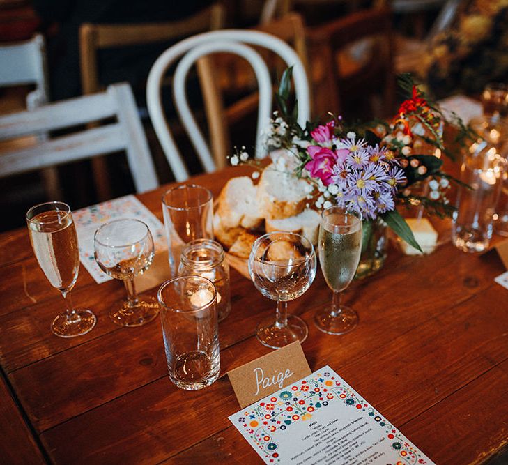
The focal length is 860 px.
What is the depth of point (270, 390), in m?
0.940
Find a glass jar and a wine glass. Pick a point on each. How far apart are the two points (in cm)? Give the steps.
Glass jar: at (208, 269), depth ≈ 101.9 cm
Wine glass: at (58, 261), depth ≈ 98.1 cm
Offset in the image plane ≈ 16.9 cm
Depth offset = 101.9 − 98.1 = 3.8 cm
Distance = √(offset in the image plane² + depth offset²) = √(16.9² + 3.8²) = 17.3 cm
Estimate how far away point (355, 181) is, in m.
0.983
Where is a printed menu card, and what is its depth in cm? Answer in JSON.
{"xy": [106, 215], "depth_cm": 124.9}
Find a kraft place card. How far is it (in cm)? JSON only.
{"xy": [268, 374], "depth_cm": 94.5}
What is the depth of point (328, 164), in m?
1.008
